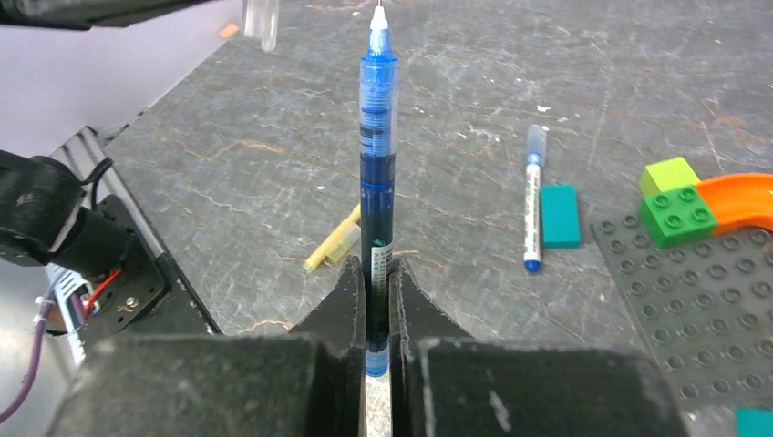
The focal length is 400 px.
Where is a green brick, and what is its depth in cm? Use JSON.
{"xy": [675, 213], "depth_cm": 25.4}
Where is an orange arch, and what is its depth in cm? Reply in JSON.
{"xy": [736, 195], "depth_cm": 25.1}
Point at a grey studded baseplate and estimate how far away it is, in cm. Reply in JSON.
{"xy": [696, 286], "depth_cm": 24.7}
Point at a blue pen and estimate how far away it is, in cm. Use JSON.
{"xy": [535, 137], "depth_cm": 33.9}
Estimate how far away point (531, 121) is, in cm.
36.0
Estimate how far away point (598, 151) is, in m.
0.324
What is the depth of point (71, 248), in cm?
37.8
